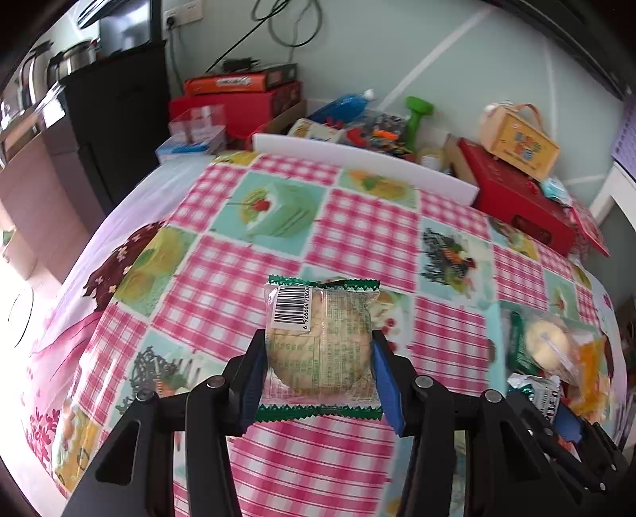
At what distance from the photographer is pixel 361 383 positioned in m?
0.103

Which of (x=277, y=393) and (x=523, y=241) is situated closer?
(x=277, y=393)

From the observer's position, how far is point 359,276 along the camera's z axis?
0.254 m

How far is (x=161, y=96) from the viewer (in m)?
0.415

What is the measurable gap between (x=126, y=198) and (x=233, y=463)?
40.9 centimetres

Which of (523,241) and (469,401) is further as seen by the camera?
(523,241)

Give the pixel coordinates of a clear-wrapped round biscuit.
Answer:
[320,342]

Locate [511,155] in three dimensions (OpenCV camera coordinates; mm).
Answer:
(486, -296, 412)

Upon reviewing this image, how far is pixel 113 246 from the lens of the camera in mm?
244

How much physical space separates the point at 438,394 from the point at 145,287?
11.02 inches

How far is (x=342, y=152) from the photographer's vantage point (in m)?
0.365

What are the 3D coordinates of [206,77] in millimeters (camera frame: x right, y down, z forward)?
(-264, -469, 399)

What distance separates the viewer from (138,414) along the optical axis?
52 mm

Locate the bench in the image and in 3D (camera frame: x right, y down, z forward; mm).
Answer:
(358,223), at (50, -61, 292)

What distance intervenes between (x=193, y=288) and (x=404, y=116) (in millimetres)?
635

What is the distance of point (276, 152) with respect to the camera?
0.390m

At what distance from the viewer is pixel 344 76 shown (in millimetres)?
487

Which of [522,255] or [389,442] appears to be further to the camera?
[522,255]

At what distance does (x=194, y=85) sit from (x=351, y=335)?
2.163ft
